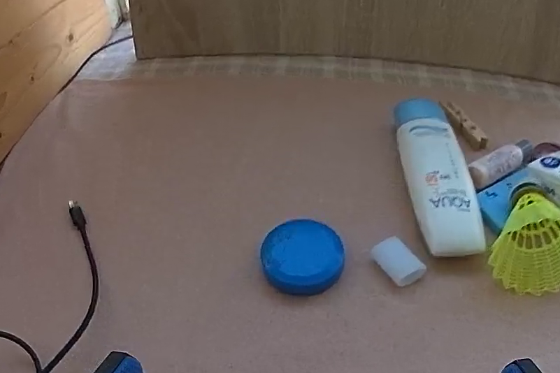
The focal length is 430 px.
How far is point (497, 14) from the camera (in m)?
0.38
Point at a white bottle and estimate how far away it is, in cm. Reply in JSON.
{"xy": [442, 191], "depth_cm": 26.7}
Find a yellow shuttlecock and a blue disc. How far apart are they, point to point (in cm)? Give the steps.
Yellow shuttlecock: at (542, 247), depth ≈ 23.1 cm
Blue disc: at (302, 253), depth ≈ 25.1 cm
Offset in the image plane ≈ 14.3 cm
Depth offset = 25.1 - 23.1 = 2.0 cm
Distance = sqrt(offset in the image plane^2 + depth offset^2) = sqrt(14.3^2 + 2.0^2) = 14.4 cm
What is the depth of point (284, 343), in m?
0.23
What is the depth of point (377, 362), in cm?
22.1
